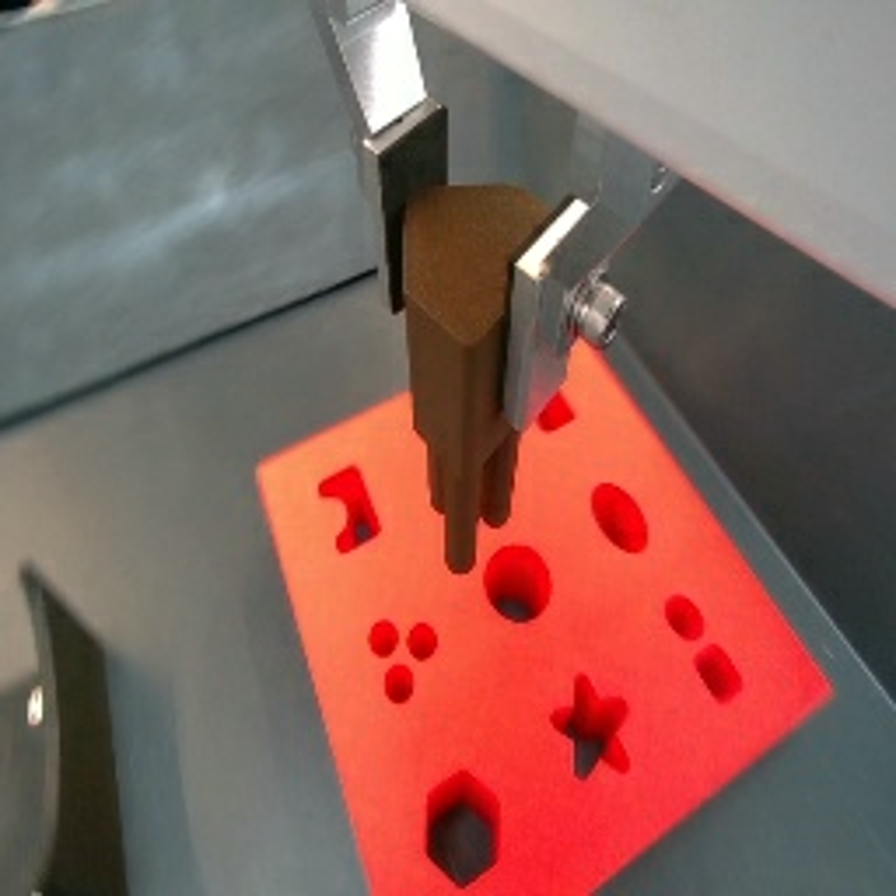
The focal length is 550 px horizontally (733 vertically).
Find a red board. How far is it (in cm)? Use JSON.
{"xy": [533, 719], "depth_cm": 26.1}
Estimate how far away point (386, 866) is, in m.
0.232
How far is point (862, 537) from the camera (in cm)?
30.6
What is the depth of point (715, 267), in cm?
35.1
